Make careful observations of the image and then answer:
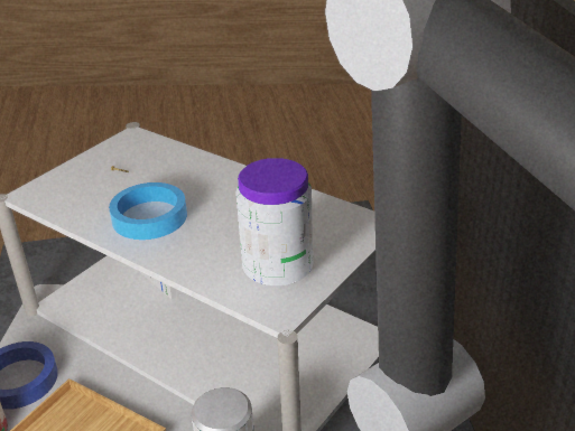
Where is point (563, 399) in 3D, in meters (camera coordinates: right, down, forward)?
(0.321, 0.214, 0.883)

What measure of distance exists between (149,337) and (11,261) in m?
0.225

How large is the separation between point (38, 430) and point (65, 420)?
0.034 meters

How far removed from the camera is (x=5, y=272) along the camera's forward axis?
123.7cm

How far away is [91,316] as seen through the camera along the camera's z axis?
112.9 centimetres

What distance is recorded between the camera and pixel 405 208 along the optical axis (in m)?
0.653

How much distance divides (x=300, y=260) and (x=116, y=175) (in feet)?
1.185

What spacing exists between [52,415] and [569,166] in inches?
30.21

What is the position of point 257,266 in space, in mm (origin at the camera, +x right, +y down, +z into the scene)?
(-34, 58, 849)

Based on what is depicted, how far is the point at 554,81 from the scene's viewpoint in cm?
46.9

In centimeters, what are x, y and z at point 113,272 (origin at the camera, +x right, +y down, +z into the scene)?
(-27.6, 9.1, 121.2)

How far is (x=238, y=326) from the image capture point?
1.099 m

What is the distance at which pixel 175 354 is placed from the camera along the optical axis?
3.470ft

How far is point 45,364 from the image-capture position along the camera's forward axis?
103.0 cm

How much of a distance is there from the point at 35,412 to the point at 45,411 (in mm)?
18

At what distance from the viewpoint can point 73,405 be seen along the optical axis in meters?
0.996

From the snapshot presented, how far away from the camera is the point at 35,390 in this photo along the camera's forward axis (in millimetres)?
1000
